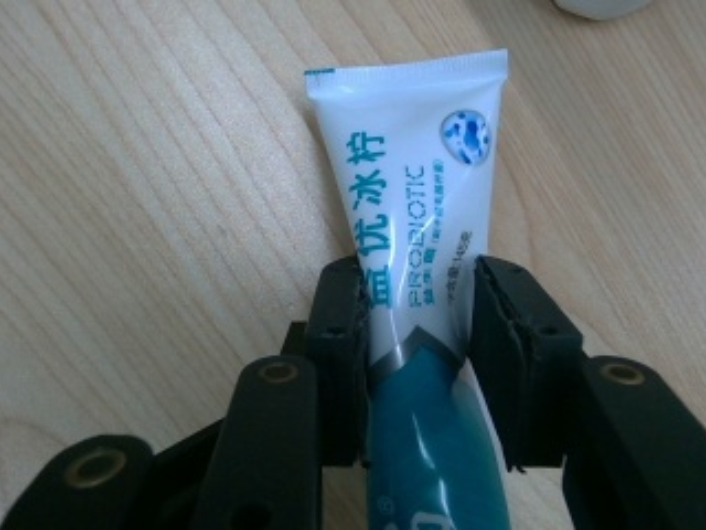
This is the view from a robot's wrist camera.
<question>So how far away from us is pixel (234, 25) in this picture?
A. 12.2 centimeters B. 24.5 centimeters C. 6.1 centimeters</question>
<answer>A. 12.2 centimeters</answer>
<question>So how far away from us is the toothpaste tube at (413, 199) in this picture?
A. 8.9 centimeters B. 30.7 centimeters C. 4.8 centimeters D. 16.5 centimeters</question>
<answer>A. 8.9 centimeters</answer>
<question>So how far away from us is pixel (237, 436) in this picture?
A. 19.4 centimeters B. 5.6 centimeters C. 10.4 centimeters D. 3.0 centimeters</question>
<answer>B. 5.6 centimeters</answer>
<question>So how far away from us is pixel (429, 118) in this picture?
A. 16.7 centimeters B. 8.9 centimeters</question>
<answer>B. 8.9 centimeters</answer>
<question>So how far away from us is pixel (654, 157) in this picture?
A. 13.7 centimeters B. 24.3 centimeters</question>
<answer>A. 13.7 centimeters</answer>
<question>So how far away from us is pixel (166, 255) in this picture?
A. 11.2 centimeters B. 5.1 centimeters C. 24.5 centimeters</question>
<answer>A. 11.2 centimeters</answer>
